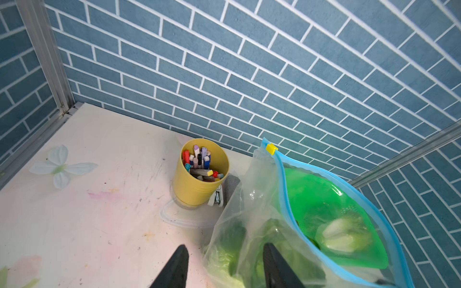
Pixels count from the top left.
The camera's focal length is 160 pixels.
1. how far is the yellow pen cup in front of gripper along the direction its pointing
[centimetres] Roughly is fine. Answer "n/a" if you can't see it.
Around 22 centimeters.
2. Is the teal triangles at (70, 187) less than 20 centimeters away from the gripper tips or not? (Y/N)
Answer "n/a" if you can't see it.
n/a
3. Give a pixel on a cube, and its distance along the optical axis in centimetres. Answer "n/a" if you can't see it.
n/a
